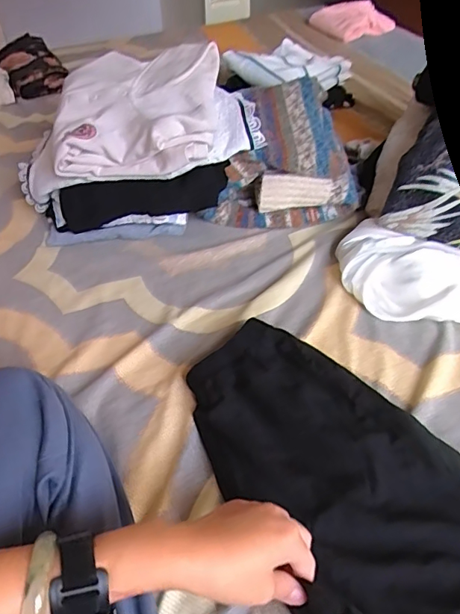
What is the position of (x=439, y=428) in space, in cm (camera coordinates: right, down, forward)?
(23.2, 13.4, 54.3)

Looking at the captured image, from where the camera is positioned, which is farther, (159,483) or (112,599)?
(159,483)

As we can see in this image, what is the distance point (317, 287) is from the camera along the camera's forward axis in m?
0.705

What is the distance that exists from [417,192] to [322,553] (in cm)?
49.7

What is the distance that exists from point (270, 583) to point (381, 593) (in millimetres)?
129

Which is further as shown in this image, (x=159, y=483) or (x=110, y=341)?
(x=110, y=341)

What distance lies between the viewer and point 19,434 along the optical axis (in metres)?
0.411

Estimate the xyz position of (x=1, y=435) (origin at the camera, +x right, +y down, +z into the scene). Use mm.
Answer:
(-194, 108, 409)

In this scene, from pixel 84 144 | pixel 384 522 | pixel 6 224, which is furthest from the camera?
pixel 6 224

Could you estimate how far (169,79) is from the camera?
73.5 cm

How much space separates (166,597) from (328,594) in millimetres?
146

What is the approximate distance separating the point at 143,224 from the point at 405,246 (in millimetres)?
400

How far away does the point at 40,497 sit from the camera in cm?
37.7

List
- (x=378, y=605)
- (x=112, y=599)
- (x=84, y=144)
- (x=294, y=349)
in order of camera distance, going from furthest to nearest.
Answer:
(x=84, y=144), (x=294, y=349), (x=378, y=605), (x=112, y=599)

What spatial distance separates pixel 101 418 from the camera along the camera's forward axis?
0.555m

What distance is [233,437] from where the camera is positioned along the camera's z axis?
51.2 centimetres

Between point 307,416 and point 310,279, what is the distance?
0.250 m

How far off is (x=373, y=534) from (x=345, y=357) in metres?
0.221

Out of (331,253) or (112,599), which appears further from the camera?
(331,253)

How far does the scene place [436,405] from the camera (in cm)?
56.2

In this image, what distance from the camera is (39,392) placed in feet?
1.460

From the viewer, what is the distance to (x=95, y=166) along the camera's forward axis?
2.321 ft

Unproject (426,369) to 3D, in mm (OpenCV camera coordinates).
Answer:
(237, 75, 589)
